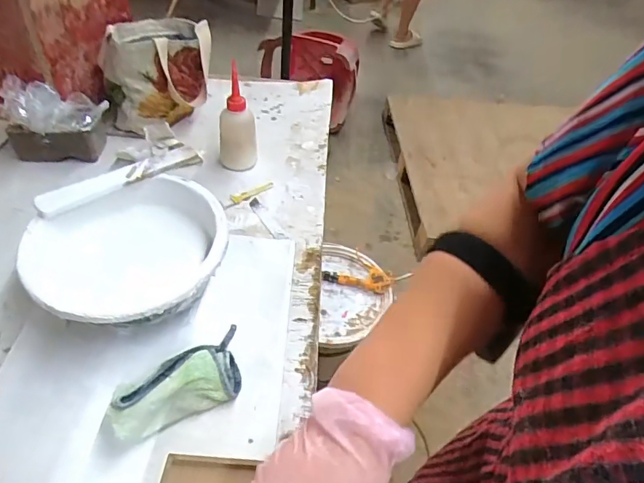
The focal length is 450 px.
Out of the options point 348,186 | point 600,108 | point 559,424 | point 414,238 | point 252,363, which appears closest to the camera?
point 559,424

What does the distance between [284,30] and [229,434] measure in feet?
6.052

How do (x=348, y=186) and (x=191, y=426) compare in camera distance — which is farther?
(x=348, y=186)

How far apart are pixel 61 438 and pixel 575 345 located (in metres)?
0.463

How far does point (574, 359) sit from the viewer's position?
197 mm

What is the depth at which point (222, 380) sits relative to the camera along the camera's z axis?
45.7 centimetres

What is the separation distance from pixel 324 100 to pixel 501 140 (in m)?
1.245

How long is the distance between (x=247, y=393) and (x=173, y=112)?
1.805 feet

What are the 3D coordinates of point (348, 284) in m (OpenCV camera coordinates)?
(0.066, 0.104, 1.093)

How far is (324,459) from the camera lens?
0.829 feet

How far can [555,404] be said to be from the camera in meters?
0.199

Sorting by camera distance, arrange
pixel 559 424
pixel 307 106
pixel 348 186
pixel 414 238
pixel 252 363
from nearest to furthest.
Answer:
pixel 559 424 < pixel 252 363 < pixel 307 106 < pixel 414 238 < pixel 348 186

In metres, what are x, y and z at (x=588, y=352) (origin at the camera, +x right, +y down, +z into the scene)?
(0.114, 0.048, 0.191)

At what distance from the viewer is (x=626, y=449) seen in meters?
0.153

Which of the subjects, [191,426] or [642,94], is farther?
[191,426]

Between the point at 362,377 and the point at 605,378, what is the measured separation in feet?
0.469

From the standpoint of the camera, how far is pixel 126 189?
0.561 meters

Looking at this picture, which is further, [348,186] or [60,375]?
[348,186]

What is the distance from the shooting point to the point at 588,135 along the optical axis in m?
0.237

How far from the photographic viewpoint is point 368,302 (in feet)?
3.520

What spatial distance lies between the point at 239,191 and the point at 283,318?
257mm

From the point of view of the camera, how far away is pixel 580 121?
246 mm

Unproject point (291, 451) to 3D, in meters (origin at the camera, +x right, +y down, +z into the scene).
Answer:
(-0.019, 0.129, 0.273)
